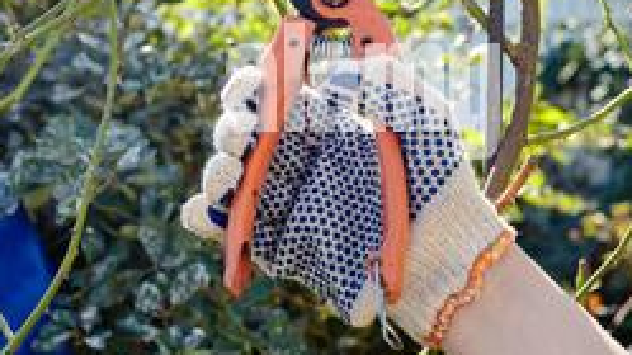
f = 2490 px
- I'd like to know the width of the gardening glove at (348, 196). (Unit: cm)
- Around 11 centimetres
